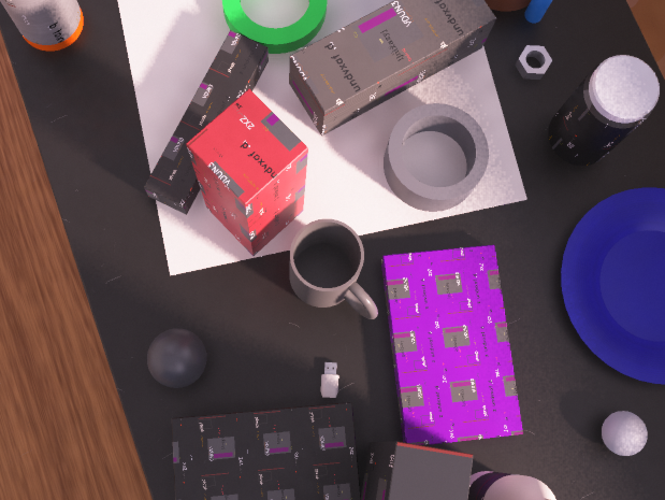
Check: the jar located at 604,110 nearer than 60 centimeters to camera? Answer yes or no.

No.

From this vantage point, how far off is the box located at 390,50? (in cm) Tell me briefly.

About 91.6 centimeters from the camera.

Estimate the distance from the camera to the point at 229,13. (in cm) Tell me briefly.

Somewhere near 96.8 centimeters.

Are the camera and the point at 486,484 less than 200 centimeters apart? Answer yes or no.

Yes.

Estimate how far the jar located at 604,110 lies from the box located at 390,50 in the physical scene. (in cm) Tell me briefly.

Somewhere around 21.8 centimeters.

